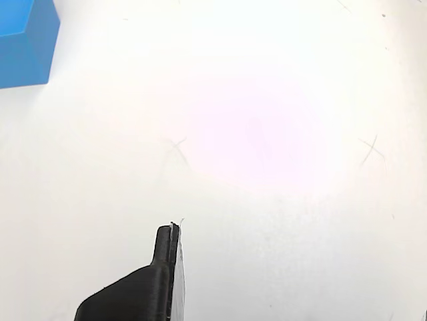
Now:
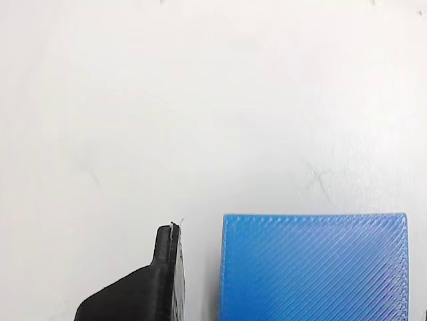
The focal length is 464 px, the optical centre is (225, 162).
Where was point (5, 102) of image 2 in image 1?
out of view
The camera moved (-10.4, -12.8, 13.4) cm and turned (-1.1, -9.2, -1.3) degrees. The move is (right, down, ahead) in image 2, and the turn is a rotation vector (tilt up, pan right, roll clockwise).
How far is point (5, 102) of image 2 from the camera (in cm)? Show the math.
In image 1: out of view, so can't triangulate
Depth by eye ≈ 22.1 cm
